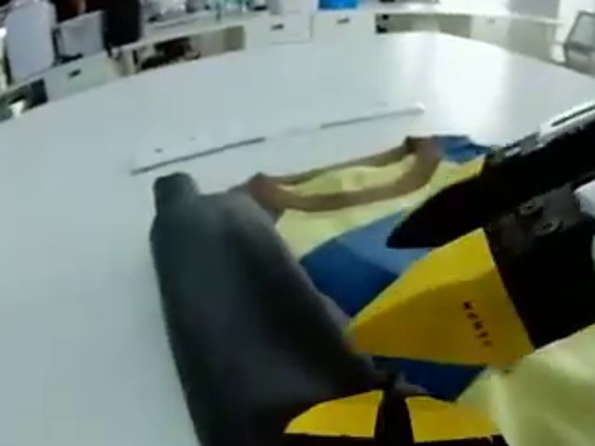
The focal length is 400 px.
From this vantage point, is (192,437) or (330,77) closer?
(192,437)

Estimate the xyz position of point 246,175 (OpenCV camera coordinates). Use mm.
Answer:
(-39, -35, 294)

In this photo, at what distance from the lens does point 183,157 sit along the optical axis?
33.8 centimetres

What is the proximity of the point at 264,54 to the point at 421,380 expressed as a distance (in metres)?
0.756

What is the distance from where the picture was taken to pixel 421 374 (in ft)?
0.403

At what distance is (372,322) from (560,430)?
0.085m

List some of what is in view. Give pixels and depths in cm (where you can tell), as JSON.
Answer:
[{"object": "grey sleeve", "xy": [244, 329], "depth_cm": 13.6}, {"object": "white table", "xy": [0, 292]}]

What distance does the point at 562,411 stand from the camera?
0.104 metres

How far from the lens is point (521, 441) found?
10.1cm

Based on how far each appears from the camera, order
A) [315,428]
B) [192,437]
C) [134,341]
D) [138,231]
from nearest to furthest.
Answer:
[315,428] → [192,437] → [134,341] → [138,231]

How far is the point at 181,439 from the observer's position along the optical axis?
0.416 feet

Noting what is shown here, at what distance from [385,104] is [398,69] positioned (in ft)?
0.604

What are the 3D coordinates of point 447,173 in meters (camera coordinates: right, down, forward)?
(0.098, -0.033, 0.247)

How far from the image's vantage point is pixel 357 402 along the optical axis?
4.05 inches

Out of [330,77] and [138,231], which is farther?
[330,77]

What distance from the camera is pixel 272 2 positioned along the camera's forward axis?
2175mm

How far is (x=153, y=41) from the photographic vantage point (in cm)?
192.7

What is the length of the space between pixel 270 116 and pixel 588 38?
3.177 m
